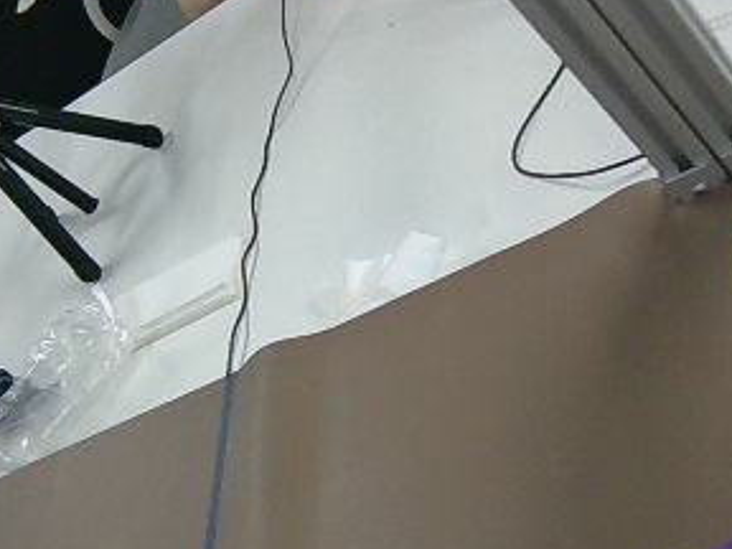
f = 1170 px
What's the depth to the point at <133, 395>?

Roughly 45.0 in

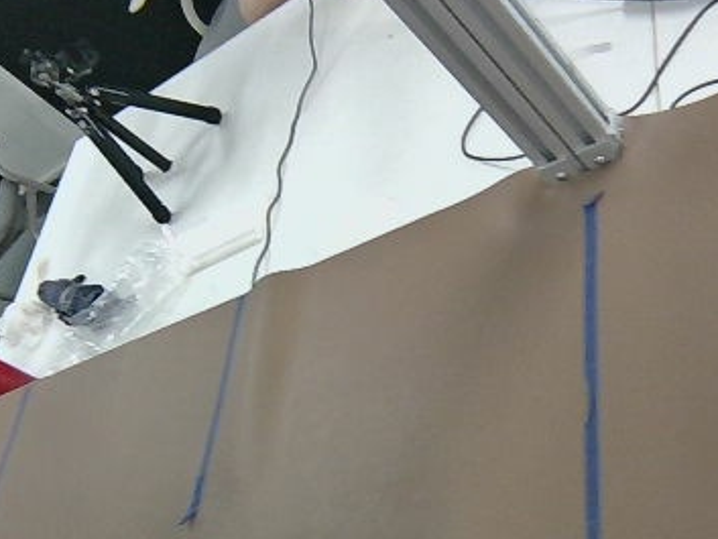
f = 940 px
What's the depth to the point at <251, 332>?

Roughly 36.5 in

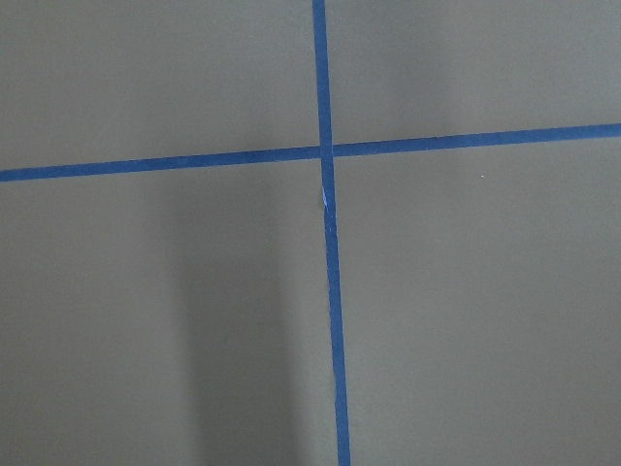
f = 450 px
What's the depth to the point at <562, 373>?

Roughly 14.0 in

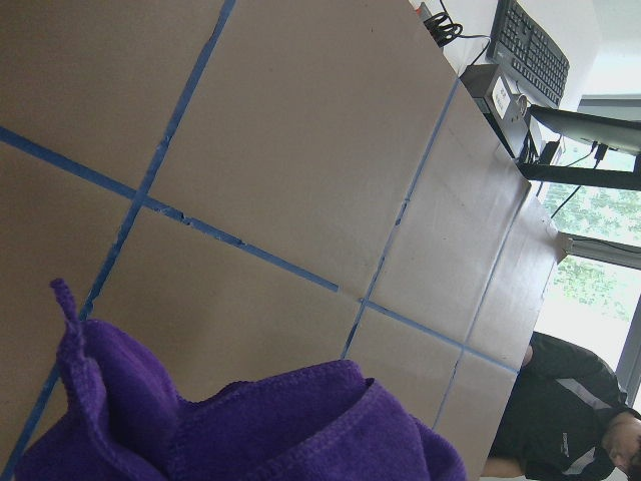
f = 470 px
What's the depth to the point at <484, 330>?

Roughly 42.5 in

